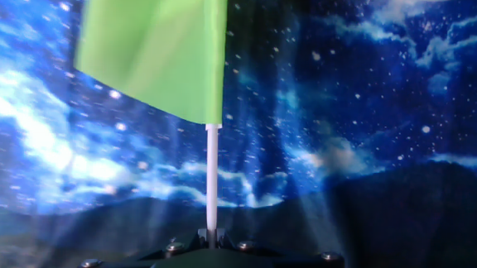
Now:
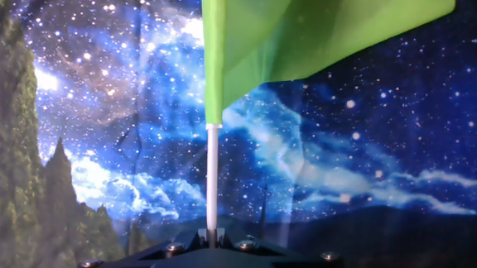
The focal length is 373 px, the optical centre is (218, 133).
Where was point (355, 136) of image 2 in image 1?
[121, 128]
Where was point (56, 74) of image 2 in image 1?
out of view
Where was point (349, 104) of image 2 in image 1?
[115, 96]
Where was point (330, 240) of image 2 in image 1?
[100, 232]
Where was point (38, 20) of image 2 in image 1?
out of view
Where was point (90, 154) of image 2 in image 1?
out of view
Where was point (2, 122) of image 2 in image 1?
out of view
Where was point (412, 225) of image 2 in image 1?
[177, 218]
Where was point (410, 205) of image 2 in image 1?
[174, 198]
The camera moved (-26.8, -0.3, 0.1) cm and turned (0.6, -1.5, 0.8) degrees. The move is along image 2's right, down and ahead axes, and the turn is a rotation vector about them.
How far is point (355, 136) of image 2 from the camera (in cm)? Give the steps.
Match in image 1: (121, 128)
Lens distortion: small
Corrected for the turn = (121, 128) rotated by (-0.6, 1.5, -0.8) degrees = (131, 133)
Disparity in x = 131 - 355 = -224 px
Pixels from centre = 131 - 218 = -87 px
Depth = (focal length * move right - pixels from centre * move ahead) / disparity = (373 * (-26.8) - (-87) * 0.1) / (-224) = (-9996.4 - (-8.7)) / (-224) = -9987.7 / (-224) = 44.6 cm
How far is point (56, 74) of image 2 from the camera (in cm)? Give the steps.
Match in image 1: out of view, so can't triangulate
Depth ~ 48.2 cm
